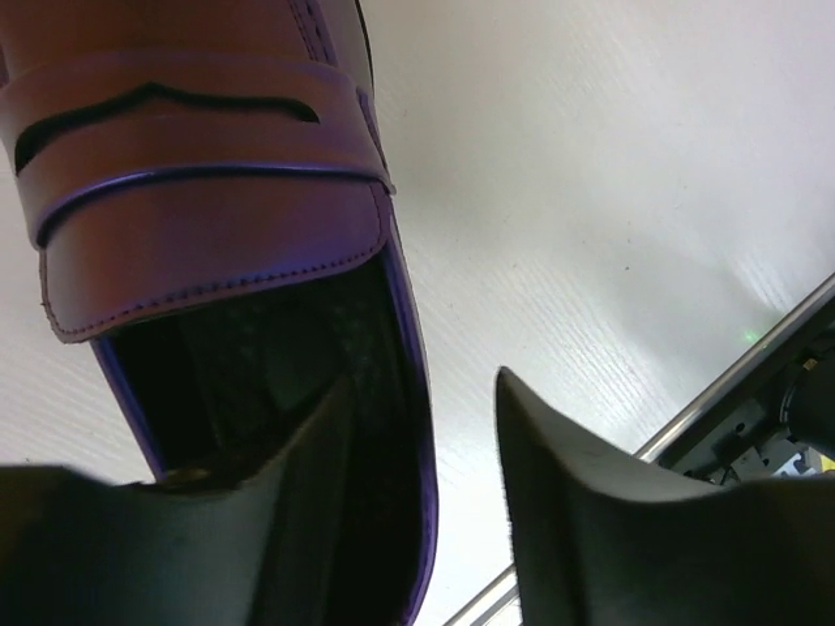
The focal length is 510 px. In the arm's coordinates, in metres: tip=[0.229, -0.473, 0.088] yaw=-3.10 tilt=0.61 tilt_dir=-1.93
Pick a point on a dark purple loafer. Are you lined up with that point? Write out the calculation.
Dark purple loafer: pixel (196, 153)
Where the gripper would land if it went straight down: (419, 378)
Gap right in the image ≈ -0.049 m
Gap up in the image ≈ 0.064 m
Image right, in the arm's axes = (cos(yaw), sin(yaw)) = (cos(-3.10), sin(-3.10)) = (-0.999, -0.042)
Image up, in the arm's axes = (-sin(yaw), cos(yaw)) = (0.042, -0.999)
Move = gap right * image right + gap up * image up = -0.049 * (-0.999, -0.042) + 0.064 * (0.042, -0.999) = (0.052, -0.062) m
Target = tip + move = (0.229, -0.473) + (0.052, -0.062) = (0.281, -0.535) m
Distance to move = sqrt(0.052^2 + (-0.062)^2) = 0.081 m
Lined up (within 0.02 m)? 0.081 >= 0.02, so no
